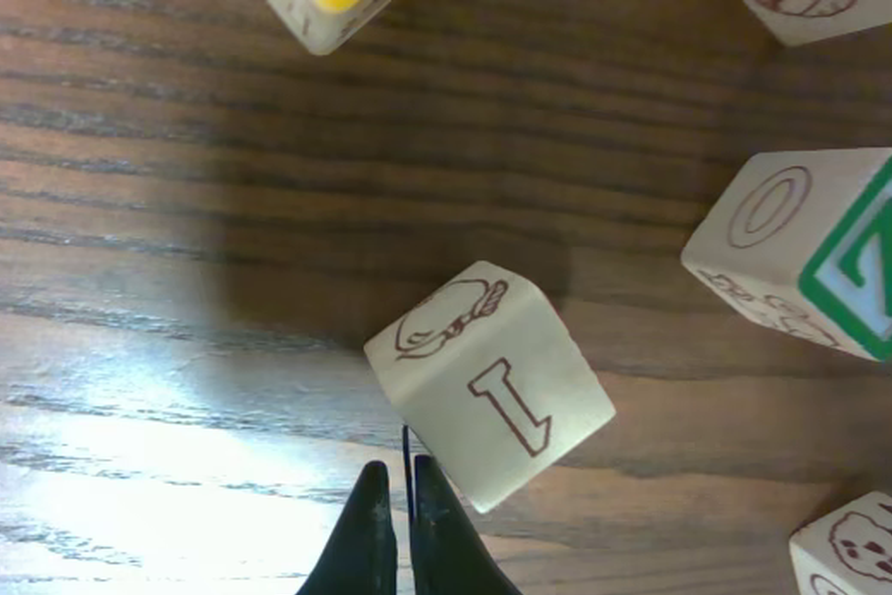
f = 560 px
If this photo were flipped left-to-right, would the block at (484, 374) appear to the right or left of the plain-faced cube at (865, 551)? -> Right.
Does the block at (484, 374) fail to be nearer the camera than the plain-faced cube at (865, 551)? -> No.
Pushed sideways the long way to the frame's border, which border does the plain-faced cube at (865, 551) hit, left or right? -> Left.
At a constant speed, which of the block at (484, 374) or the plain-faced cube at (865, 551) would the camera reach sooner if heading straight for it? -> The block.
